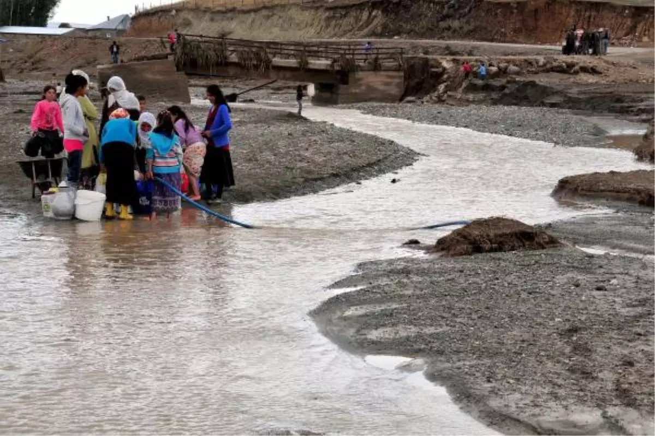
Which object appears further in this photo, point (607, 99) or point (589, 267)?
point (607, 99)

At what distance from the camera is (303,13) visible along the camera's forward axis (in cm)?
7944

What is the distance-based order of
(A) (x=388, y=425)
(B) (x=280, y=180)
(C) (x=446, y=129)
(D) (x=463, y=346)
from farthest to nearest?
(C) (x=446, y=129) > (B) (x=280, y=180) > (D) (x=463, y=346) > (A) (x=388, y=425)

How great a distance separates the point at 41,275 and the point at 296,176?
749 cm

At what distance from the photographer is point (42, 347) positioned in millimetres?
7715

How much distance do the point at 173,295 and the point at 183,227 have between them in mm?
3489

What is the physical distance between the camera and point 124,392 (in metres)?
6.72

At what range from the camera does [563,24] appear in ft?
193

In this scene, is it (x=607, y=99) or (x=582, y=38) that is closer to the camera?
(x=607, y=99)

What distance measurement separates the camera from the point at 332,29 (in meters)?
74.2

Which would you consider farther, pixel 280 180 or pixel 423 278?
pixel 280 180

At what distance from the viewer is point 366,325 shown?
812 cm

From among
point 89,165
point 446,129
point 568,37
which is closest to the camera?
point 89,165

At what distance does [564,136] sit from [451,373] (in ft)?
69.3

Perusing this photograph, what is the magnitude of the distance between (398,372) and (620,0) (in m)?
55.9

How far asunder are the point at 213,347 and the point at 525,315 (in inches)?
91.7

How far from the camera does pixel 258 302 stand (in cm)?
920

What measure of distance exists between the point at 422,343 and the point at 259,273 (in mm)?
3141

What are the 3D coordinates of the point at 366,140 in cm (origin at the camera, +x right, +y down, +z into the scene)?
(82, -162, 2247)

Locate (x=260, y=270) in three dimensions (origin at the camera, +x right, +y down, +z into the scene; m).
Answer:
(-0.66, 0.52, 10.50)

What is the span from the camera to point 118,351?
762 cm

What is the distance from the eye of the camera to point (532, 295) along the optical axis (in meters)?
8.62

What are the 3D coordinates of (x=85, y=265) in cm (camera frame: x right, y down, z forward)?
(-238, 46, 1055)
